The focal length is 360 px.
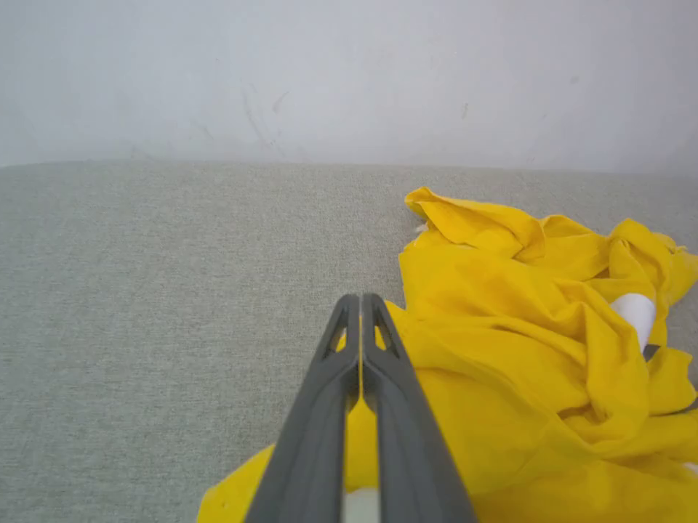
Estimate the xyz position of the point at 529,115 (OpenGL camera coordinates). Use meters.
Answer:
(0.216, 0.175, -0.411)

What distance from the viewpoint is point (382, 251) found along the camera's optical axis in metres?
0.260

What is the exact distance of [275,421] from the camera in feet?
0.581

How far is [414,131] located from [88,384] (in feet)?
1.290

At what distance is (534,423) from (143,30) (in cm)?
46.7

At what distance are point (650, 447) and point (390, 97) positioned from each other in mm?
383

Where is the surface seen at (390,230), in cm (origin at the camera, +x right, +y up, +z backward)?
(3.2, 2.4, -27.5)

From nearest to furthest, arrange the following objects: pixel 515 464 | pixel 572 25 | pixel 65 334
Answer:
pixel 515 464
pixel 65 334
pixel 572 25

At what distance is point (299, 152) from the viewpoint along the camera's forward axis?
465mm

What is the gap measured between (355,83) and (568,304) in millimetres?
328

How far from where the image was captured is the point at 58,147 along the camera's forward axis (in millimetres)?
472

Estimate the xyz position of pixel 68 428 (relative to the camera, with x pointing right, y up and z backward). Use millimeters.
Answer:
(-132, -79, -175)

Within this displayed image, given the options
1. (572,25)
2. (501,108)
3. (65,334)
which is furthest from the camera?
(501,108)

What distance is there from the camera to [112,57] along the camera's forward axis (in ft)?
1.261

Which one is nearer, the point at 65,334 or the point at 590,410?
the point at 590,410

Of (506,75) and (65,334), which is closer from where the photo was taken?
(65,334)

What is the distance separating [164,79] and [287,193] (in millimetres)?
229

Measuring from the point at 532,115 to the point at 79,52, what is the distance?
1.670ft

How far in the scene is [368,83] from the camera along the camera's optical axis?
394mm

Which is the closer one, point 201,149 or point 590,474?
point 590,474

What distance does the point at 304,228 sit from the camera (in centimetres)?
27.7

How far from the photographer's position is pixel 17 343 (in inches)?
8.19

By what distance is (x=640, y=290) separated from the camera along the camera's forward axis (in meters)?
0.190
